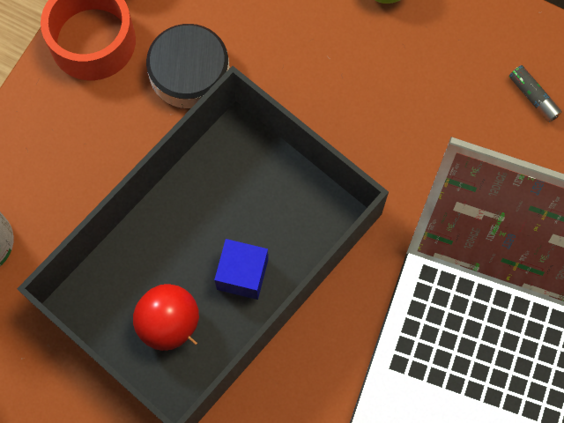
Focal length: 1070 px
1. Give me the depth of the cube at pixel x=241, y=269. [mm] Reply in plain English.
Close to 1032 mm.
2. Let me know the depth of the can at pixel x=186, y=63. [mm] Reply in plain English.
That's 1106 mm.
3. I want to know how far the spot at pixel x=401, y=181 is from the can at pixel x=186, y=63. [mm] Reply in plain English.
~252 mm
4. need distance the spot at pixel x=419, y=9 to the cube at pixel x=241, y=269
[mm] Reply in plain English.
Around 358 mm.
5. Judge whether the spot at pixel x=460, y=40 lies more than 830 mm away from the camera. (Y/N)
Y
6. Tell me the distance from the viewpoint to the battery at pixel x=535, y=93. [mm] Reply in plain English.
Maybe 1116 mm.
